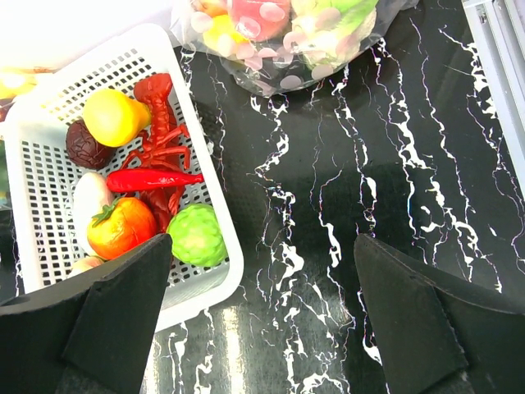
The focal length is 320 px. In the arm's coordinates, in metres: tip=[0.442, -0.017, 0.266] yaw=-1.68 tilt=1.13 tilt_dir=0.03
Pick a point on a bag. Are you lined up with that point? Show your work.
Bag: pixel (277, 45)
Where the gripper would land if lowered straight down: (324, 264)
Error right in the picture ≈ -0.028 m
Error up in the picture ≈ 0.241 m
Picture right, in the arm's axes = (cos(yaw), sin(yaw)) = (cos(-1.68), sin(-1.68)) = (-0.109, -0.994)
Picture up, in the arm's axes = (-sin(yaw), cos(yaw)) = (0.994, -0.109)
Move = error right × picture right + error up × picture up = -0.028 × (-0.109, -0.994) + 0.241 × (0.994, -0.109) = (0.243, 0.002) m
New position = tip + move = (0.442, -0.017) + (0.243, 0.002) = (0.685, -0.015) m
Length of the move = √(0.243² + 0.002²) = 0.243 m
Lined up (within 0.02 m)? 0.243 ≥ 0.02, so no
